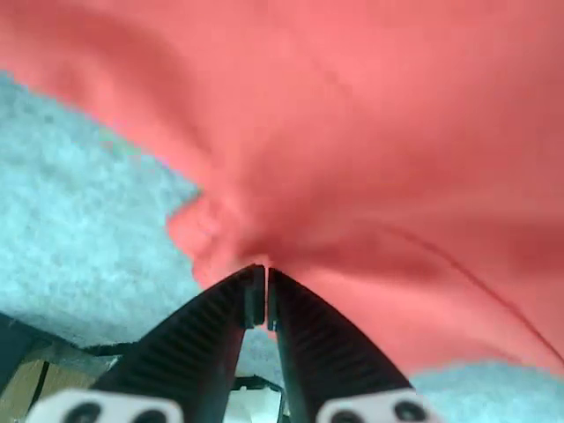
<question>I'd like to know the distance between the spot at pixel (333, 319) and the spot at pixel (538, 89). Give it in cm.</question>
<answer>7.1</answer>
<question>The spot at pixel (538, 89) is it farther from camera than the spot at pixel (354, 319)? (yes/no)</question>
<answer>no</answer>
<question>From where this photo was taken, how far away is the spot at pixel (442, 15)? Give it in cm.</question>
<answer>7.6</answer>
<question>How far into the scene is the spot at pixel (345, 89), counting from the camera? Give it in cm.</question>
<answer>9.0</answer>
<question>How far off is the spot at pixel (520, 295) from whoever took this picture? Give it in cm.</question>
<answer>13.8</answer>
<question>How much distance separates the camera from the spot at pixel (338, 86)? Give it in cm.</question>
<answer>9.0</answer>
